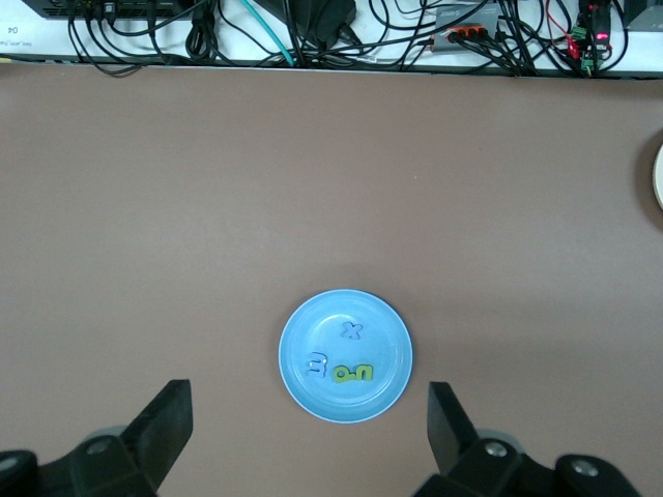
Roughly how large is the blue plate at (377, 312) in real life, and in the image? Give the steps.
Actual span ≈ 20.0 cm
Opposite edges: (346, 289), (346, 424)
Apparent span = 424 - 289 = 135 px
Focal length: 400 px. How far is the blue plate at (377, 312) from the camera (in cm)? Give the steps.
Distance from the camera = focal length * actual span / apparent span = 400 * 20.0 / 135 = 59.3 cm
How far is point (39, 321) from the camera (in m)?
0.65
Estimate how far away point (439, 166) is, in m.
0.63
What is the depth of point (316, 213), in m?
0.64
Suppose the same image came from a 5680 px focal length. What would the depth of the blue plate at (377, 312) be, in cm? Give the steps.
Distance from the camera = focal length * actual span / apparent span = 5680 * 20.0 / 135 = 841.5 cm
